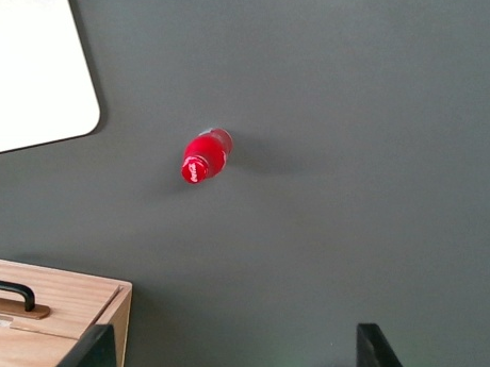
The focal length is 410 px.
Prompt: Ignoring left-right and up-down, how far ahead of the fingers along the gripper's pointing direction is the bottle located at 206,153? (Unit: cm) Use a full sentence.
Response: The gripper's remaining advance to be level with the bottle located at 206,153 is 33.4 centimeters.

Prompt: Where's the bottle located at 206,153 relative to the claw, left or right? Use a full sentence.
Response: Relative to the gripper, the bottle located at 206,153 is on the left.

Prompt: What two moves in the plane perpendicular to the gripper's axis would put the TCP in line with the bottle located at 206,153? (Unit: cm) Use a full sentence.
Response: Aligning the claw with the bottle located at 206,153 in the gripper's frame takes 5.2 centimeters to the left and 5.5 centimeters up.

